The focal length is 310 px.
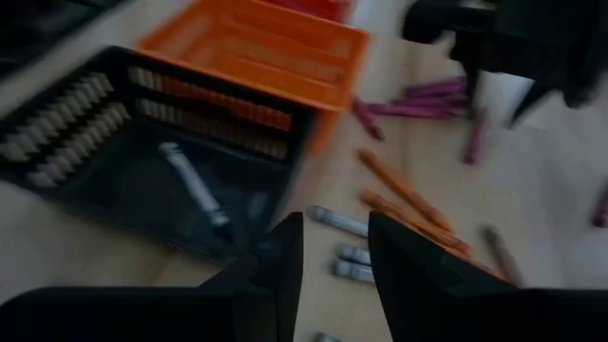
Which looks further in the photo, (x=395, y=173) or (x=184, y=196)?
(x=395, y=173)

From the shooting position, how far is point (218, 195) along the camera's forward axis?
208 millimetres

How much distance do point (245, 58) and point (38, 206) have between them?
0.671ft

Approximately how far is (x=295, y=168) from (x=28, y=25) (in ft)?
0.87

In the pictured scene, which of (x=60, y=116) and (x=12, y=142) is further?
(x=60, y=116)

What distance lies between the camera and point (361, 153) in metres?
0.25

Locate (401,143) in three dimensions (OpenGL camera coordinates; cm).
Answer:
(8.1, 2.4, -26.7)

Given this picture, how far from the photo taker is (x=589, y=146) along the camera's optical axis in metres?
0.30

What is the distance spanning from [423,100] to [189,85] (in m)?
0.21

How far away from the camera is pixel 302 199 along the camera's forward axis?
0.22m

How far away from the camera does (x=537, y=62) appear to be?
0.18 m

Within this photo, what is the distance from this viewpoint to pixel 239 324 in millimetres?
41

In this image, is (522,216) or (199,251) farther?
(522,216)

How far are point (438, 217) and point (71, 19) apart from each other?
0.39 m

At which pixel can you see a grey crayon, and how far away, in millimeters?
(195,185), 202 millimeters

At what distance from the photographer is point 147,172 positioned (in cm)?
21.1

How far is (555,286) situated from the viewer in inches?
8.00

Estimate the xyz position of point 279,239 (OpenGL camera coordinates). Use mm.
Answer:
(-7, -18, -81)
